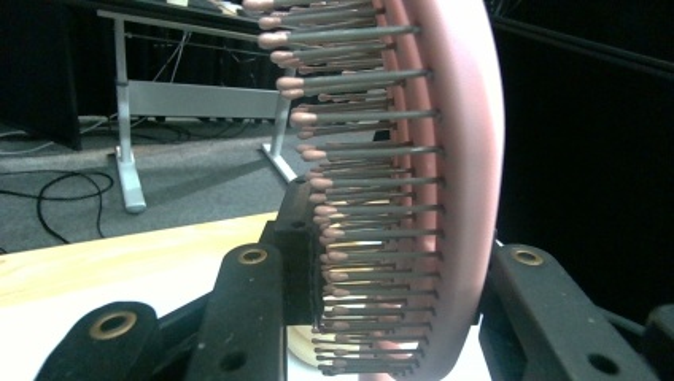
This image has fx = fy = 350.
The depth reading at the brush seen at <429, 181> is 6.4 cm.
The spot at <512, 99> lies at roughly 121.9 cm from the camera.
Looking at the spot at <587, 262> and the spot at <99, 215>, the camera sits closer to the spot at <587, 262>.
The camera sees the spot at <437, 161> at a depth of 6.2 cm.
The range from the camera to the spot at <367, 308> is 8.2 cm.
